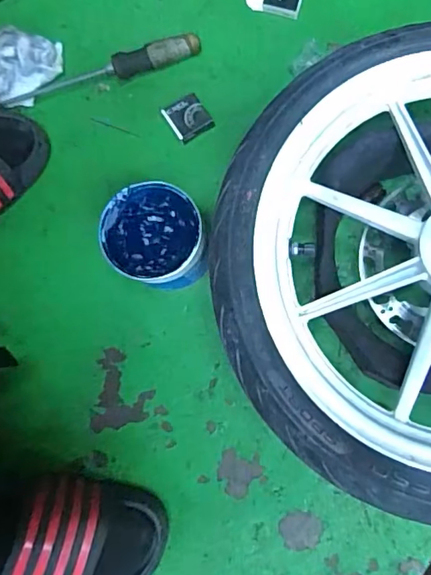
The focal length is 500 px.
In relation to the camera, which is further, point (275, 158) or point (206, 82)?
point (206, 82)

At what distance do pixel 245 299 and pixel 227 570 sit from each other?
311 millimetres

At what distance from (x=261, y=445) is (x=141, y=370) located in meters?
0.160

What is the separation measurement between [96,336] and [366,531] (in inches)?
14.58

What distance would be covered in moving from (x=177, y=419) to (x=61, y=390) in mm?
133

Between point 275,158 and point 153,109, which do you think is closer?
point 275,158

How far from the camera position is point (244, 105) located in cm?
61.1

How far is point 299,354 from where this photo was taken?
42.6cm

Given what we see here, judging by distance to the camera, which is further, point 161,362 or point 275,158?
point 161,362

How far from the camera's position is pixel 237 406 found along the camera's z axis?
0.570 meters

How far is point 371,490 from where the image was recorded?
390 millimetres

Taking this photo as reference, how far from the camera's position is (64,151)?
647 millimetres

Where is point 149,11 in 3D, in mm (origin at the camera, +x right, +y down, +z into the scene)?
(-81, -363, 657)

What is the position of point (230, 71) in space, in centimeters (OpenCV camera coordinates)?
(2.2, -27.6, 62.2)

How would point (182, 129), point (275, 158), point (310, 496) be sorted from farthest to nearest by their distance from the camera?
point (182, 129) > point (310, 496) > point (275, 158)

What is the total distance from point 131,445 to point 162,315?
14.4 cm

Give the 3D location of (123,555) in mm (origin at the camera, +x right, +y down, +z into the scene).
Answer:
(-84, 268, 550)

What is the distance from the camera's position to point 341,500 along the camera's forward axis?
1.774 feet

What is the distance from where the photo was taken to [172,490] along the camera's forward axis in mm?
573

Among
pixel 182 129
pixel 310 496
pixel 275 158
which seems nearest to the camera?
pixel 275 158

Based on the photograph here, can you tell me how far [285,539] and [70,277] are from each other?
0.382m

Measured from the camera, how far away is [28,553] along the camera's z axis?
0.542 metres

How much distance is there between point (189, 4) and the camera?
650 mm
